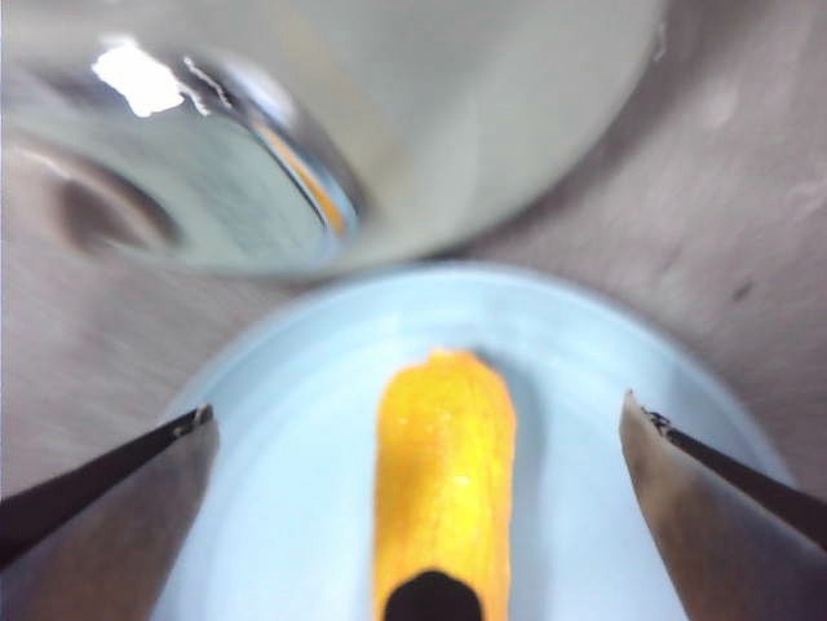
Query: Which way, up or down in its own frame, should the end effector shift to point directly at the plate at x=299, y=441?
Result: Down
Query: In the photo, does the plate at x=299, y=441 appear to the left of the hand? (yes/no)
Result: Yes
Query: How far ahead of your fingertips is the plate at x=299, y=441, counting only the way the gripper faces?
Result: 5.5 cm
